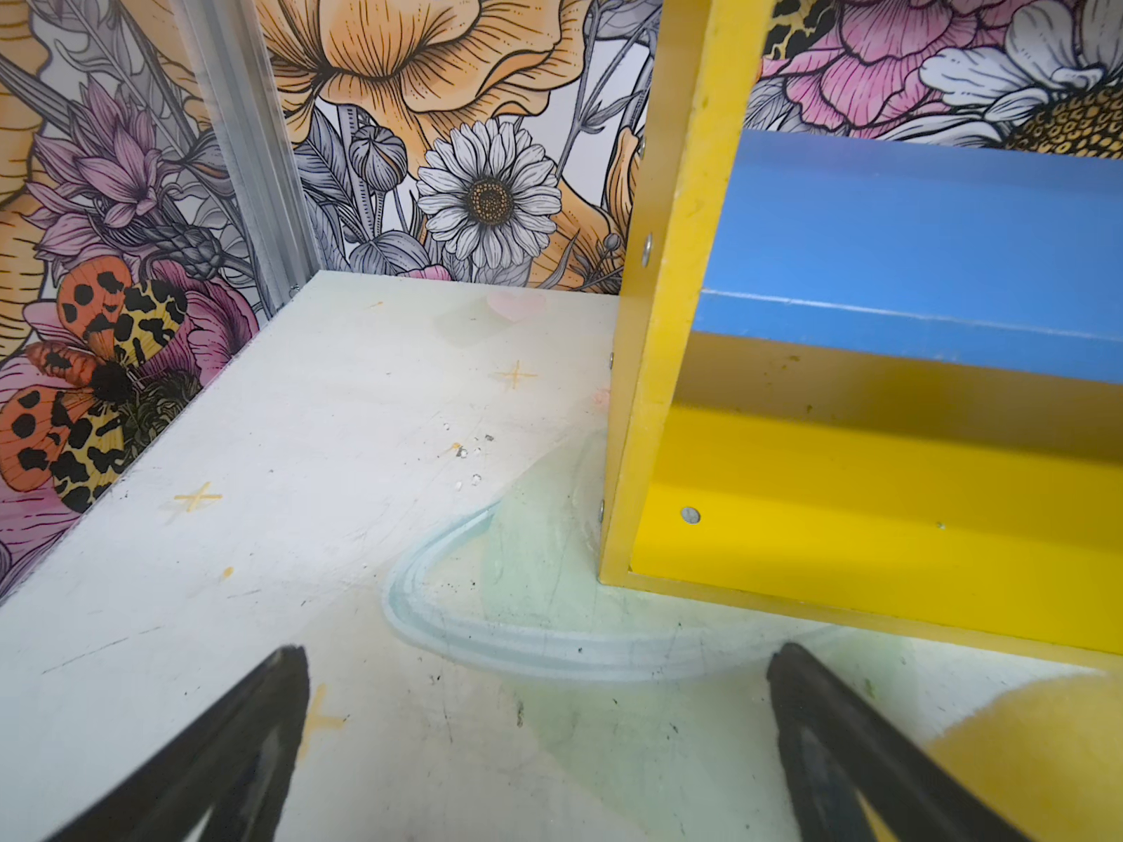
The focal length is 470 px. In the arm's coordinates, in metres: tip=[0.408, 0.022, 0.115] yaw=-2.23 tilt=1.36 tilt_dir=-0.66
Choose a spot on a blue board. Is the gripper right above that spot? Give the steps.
Blue board: pixel (977, 255)
Going straight down, the gripper lands at: (527, 824)
Error right in the picture ≈ 0.139 m
Error up in the picture ≈ 0.101 m
Picture right, in the arm's axes = (cos(yaw), sin(yaw)) = (cos(-2.23), sin(-2.23)) = (-0.612, -0.790)
Picture up, in the arm's axes = (-sin(yaw), cos(yaw)) = (0.790, -0.612)
Move = error right × picture right + error up × picture up = 0.139 × (-0.612, -0.790) + 0.101 × (0.790, -0.612) = (-0.005, -0.172) m
Target = tip + move = (0.408, 0.022) + (-0.005, -0.172) = (0.403, -0.150) m
Length of the move = √((-0.005)² + (-0.172)²) = 0.172 m
Lined up (within 0.02 m)? 0.172 ≥ 0.02, so no
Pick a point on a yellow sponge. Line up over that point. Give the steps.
Yellow sponge: pixel (1088, 756)
Going straight down, the gripper lands at: (527, 824)
Error right in the picture ≈ 0.211 m
Error up in the picture ≈ 0.018 m
Picture right, in the arm's axes = (cos(yaw), sin(yaw)) = (cos(-2.23), sin(-2.23)) = (-0.612, -0.790)
Picture up, in the arm's axes = (-sin(yaw), cos(yaw)) = (0.790, -0.612)
Move = error right × picture right + error up × picture up = 0.211 × (-0.612, -0.790) + 0.018 × (0.790, -0.612) = (-0.115, -0.178) m
Target = tip + move = (0.408, 0.022) + (-0.115, -0.178) = (0.293, -0.156) m
Length of the move = √((-0.115)² + (-0.178)²) = 0.212 m
Already lined up (within 0.02 m)? 0.212 ≥ 0.02, so no
